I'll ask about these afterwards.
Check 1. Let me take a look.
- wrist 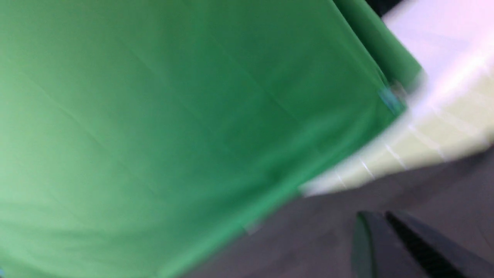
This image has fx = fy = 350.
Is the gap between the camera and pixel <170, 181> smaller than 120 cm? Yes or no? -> yes
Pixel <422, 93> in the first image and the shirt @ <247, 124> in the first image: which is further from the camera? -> pixel <422, 93> in the first image
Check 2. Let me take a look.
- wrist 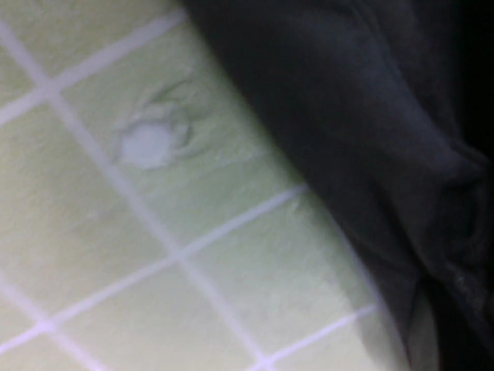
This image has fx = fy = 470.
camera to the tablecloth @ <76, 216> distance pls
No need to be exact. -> 12 cm
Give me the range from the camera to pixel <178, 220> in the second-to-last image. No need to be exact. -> 62 cm
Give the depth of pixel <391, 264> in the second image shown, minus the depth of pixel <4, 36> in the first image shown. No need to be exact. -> -36 cm
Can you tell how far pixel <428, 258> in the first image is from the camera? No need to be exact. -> 9 cm
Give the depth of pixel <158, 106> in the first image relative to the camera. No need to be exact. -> 55 cm
